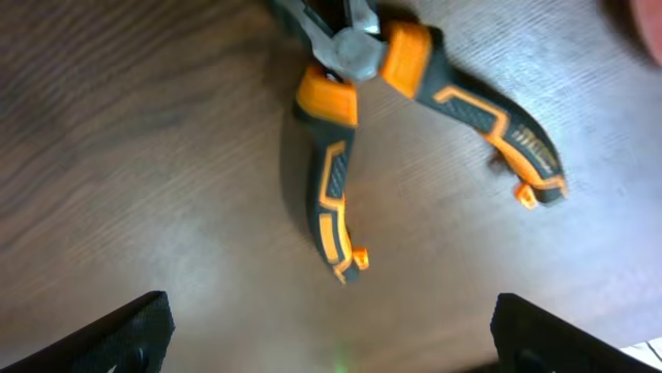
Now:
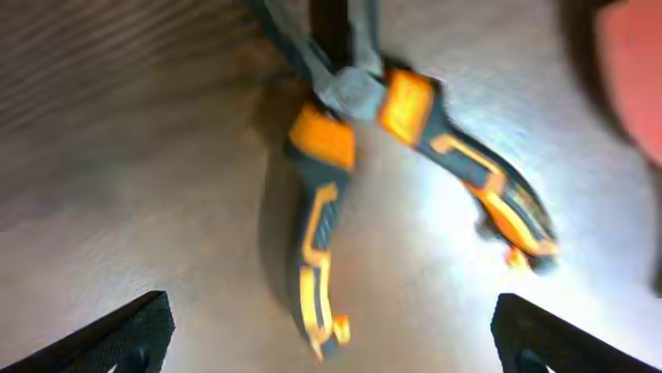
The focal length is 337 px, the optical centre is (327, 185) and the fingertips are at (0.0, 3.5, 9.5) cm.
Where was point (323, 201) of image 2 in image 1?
[333, 156]
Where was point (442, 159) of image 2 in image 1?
[444, 108]
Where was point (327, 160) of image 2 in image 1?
[332, 119]
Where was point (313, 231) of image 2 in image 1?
[327, 183]
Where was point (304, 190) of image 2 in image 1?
[315, 147]
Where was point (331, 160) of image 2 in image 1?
[336, 119]
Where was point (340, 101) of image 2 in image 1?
[341, 62]
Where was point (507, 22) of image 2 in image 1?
out of view
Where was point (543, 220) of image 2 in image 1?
[550, 158]
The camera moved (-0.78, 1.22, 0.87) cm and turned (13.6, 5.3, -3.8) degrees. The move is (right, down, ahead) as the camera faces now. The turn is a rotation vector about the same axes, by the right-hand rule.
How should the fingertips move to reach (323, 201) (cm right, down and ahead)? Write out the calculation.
Same point in image 1: (333, 156)
Lens distortion: small
Without the rotation = (333, 156) rotated by (-13.6, -5.3, 3.8) degrees = (301, 236)
Shift in y = 236 − 201 = 35 px
Pixels from centre = 236 − 185 = 51 px
Depth = (focal length × move down − pixels from centre × move ahead) / shift = (337 × 1.22 − 51 × 0.87) / 35 = (411.14 − 44.37) / 35 = 366.77 / 35 = 10.5 cm
Right of the camera = (x − centre x) × depth / focal length = (323 − 327) × 10.5 / 337 = -0.1 cm
Down from the camera = (y − centre y) × depth / focal length = (201 − 185) × 10.5 / 337 = 0.5 cm
From the fingertips = (right, down, depth) − fingertips = (-0.1, 0.5, 10.5) − (0.0, 3.5, 9.5) = (-0.1, -3.0, 1.0) cm
Between the fingers? no
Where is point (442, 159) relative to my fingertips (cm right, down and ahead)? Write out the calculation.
Same point in image 1: (444, 108)
Lens distortion: small
Without the rotation = (444, 108) rotated by (-13.6, -5.3, 3.8) degrees = (410, 197)
Shift in y = 197 − 159 = 38 px
Pixels from centre = 197 − 185 = 12 px
Depth = (focal length × move down − pixels from centre × move ahead) / shift = (337 × 1.22 − 12 × 0.87) / 38 = (411.14 − 10.44) / 38 = 400.7 / 38 = 10.5 cm
Right of the camera = (x − centre x) × depth / focal length = (442 − 327) × 10.5 / 337 = 3.6 cm
Down from the camera = (y − centre y) × depth / focal length = (159 − 185) × 10.5 / 337 = -0.8 cm
From the fingertips = (right, down, depth) − fingertips = (3.6, -0.8, 10.5) − (0.0, 3.5, 9.5) = (3.6, -4.3, 1.0) cm
Between the fingers? no
